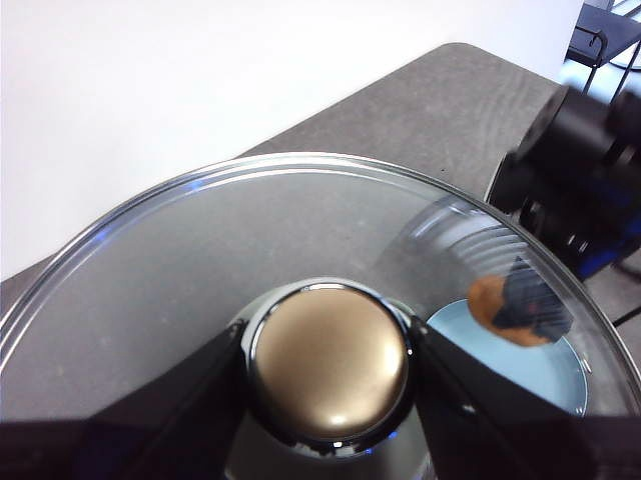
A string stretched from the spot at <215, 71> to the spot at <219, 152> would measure 15.3 centimetres.
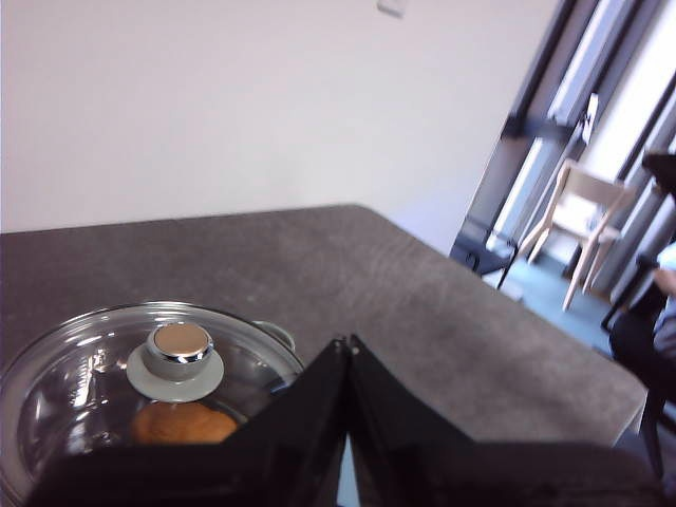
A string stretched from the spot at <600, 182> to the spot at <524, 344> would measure 227.7 centimetres.
